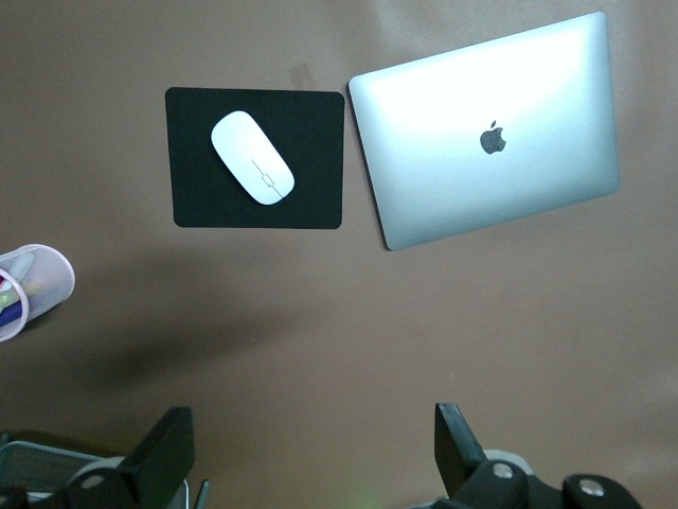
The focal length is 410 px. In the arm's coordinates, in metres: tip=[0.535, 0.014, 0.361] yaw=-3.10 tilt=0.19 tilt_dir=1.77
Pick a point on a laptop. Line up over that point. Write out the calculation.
Laptop: at (491, 133)
Going straight down, the gripper lands at: (325, 231)
Gap right in the picture: about 0.201 m
Gap up in the picture: about 0.114 m
Picture right, in the arm's axes = (cos(yaw), sin(yaw)) = (cos(-3.10), sin(-3.10)) = (-0.999, -0.042)
Picture up, in the arm's axes = (-sin(yaw), cos(yaw)) = (0.042, -0.999)
Move = gap right * picture right + gap up * picture up = 0.201 * (-0.999, -0.042) + 0.114 * (0.042, -0.999) = (-0.196, -0.122) m
New position = tip + move = (0.535, 0.014) + (-0.196, -0.122) = (0.339, -0.108) m
Distance to move = sqrt((-0.196)^2 + (-0.122)^2) = 0.231 m
Lined up to begin with (within 0.02 m)? 0.231 >= 0.02, so no
